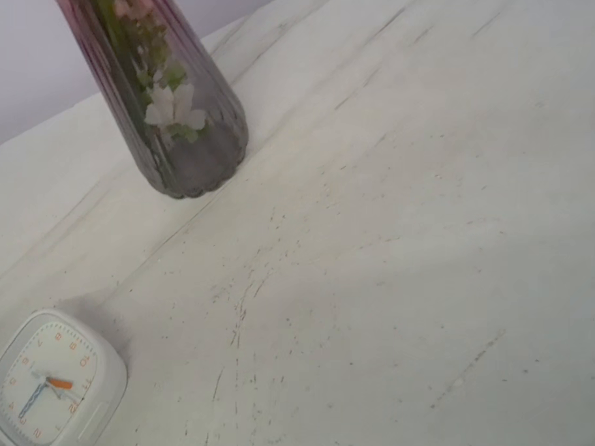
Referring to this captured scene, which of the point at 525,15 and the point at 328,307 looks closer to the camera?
the point at 328,307

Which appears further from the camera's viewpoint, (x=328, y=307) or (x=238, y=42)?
(x=238, y=42)

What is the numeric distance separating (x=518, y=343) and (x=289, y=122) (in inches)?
8.94

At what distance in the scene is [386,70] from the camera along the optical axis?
0.403 meters

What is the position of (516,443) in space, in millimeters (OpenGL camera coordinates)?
(98, -98, -239)

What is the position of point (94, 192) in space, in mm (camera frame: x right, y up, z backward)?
(-210, 31, -423)

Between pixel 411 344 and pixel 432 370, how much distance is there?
0.017 meters

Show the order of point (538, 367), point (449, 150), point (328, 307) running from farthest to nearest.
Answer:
point (449, 150), point (328, 307), point (538, 367)

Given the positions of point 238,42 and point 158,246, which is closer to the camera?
point 158,246

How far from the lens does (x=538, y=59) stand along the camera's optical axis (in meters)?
0.368

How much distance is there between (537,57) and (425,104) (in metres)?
0.070

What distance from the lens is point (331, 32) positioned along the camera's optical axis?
1.480 ft

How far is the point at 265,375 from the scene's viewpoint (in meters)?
0.279

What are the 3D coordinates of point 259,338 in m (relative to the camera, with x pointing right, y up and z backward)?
(-0.027, -0.072, -0.295)

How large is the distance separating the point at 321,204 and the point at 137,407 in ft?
0.628

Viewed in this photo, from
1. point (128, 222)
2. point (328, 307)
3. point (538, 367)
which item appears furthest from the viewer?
point (128, 222)

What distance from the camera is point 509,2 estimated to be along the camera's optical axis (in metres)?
0.406

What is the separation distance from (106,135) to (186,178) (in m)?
0.177

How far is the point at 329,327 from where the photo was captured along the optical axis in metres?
0.289

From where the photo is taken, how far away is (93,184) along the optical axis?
430 millimetres

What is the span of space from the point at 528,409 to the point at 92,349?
253 mm

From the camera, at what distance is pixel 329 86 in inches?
16.16

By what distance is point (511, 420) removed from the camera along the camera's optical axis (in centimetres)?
24.5
